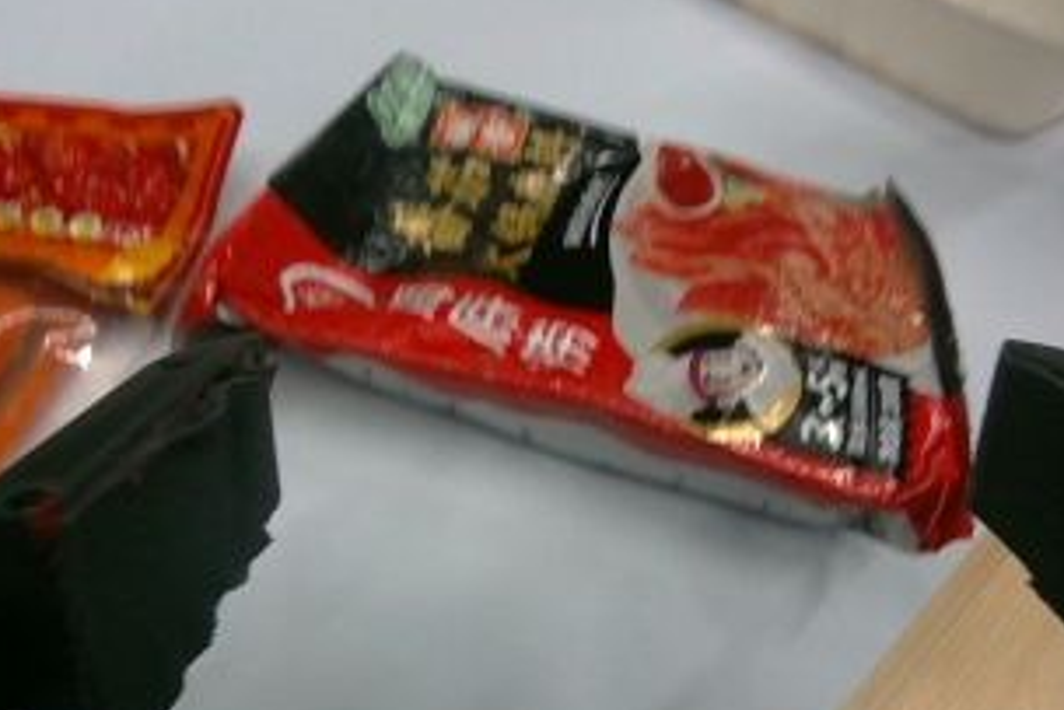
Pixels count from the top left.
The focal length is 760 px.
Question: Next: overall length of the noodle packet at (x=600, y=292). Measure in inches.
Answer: My estimate is 8 inches.

